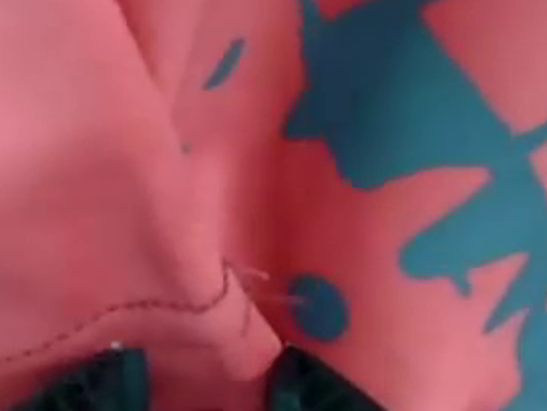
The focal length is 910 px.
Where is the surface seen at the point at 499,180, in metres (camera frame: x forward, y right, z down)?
(0.128, 0.031, -0.003)

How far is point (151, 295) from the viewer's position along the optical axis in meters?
0.13

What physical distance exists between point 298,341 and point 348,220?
0.063 feet

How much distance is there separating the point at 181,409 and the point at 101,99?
4.7cm

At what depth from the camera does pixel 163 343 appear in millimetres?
129

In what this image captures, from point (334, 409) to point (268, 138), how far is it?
38 mm

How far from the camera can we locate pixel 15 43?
0.12 metres

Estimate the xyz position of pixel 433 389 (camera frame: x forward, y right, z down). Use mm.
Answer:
(129, 22, 26)

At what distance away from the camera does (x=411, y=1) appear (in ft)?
0.40

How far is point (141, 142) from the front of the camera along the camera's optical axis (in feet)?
0.39

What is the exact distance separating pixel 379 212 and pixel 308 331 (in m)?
0.02

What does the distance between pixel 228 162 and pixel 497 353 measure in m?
0.05

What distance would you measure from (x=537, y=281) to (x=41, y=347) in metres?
0.07

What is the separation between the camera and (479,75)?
0.403ft

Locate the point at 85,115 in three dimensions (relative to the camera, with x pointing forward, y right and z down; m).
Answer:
(0.118, -0.025, -0.012)

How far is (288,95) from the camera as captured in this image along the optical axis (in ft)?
0.41

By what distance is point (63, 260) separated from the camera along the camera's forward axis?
0.411 ft

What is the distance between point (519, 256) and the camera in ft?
0.43
